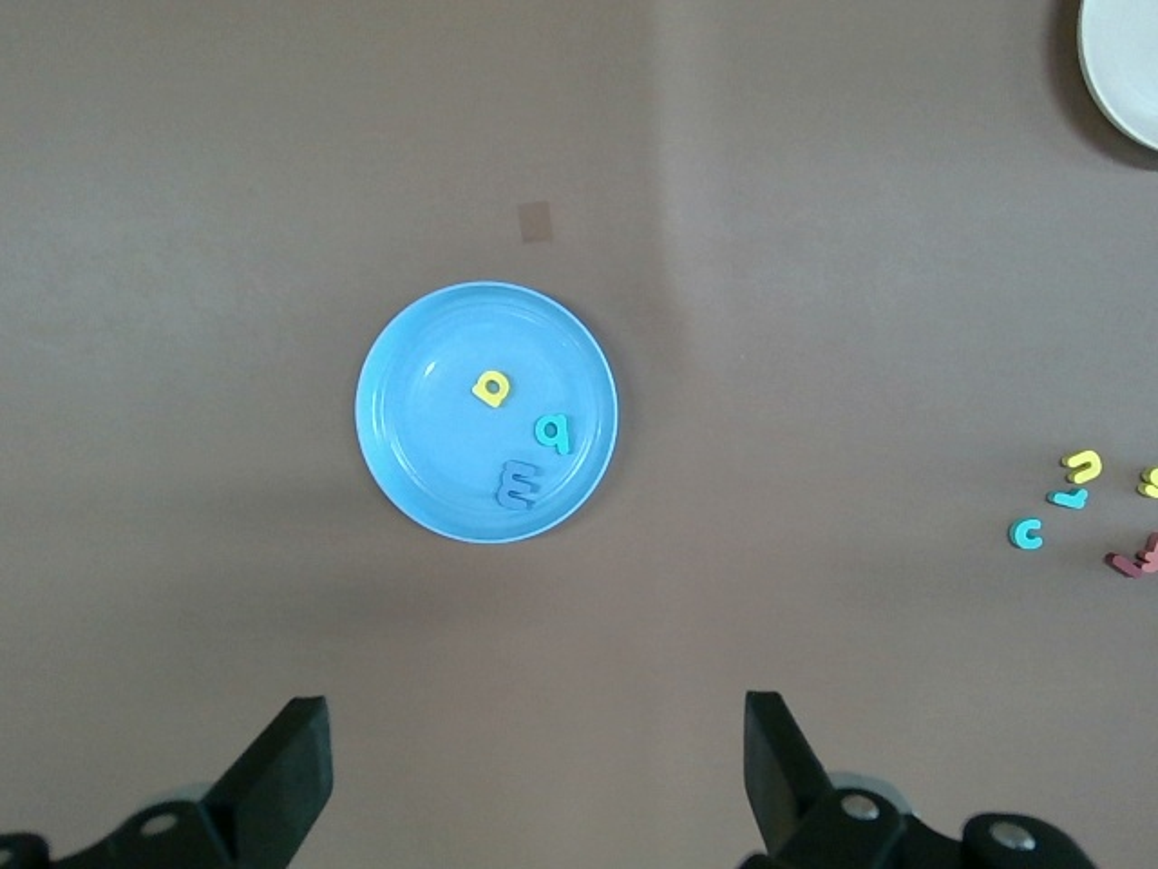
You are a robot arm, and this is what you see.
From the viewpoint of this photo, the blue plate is 54.8 cm away.
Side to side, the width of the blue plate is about 19.8 cm.
